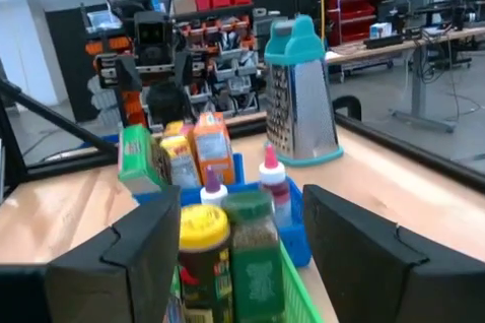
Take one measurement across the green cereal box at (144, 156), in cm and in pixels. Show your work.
True size: about 8.2 cm
Edges: (144, 128), (144, 192)
Size in pixels = 192 - 128 = 64 px
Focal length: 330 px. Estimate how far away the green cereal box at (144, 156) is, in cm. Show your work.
Depth = focal length * true size / size in pixels = 330 * 8.2 / 64 = 42.3 cm
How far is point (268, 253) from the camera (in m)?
0.254
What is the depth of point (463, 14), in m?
2.511
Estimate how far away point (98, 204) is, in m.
0.561
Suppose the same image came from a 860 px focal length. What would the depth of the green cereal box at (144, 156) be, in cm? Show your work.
Depth = focal length * true size / size in pixels = 860 * 8.2 / 64 = 110.2 cm
